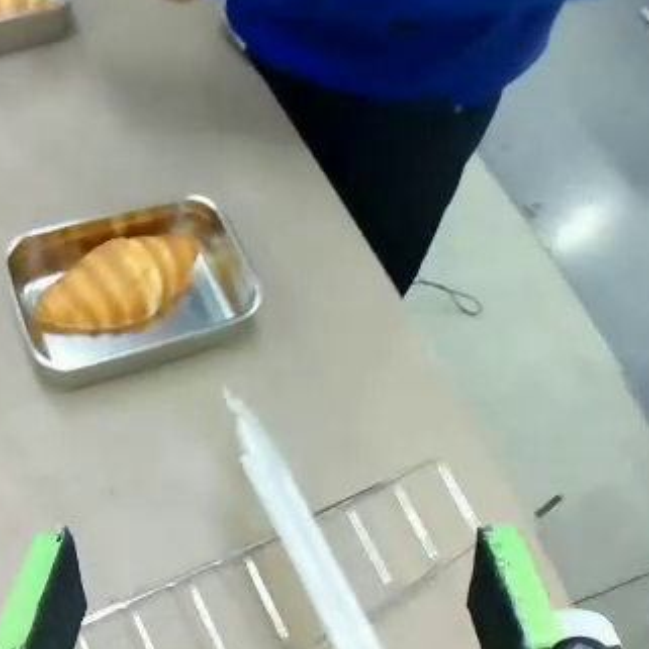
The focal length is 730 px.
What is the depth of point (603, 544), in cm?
147.0
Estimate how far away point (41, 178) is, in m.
0.66
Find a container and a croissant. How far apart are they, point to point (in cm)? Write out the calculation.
Container: at (223, 296), depth ~ 62.6 cm
Croissant: at (130, 280), depth ~ 57.0 cm
Offset in the image plane ~ 7.3 cm
Depth offset = 62.6 - 57.0 = 5.6 cm
Straight-line distance = sqrt(offset in the image plane**2 + depth offset**2) = sqrt(7.3**2 + 5.6**2) = 9.2 cm
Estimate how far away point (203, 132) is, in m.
0.72
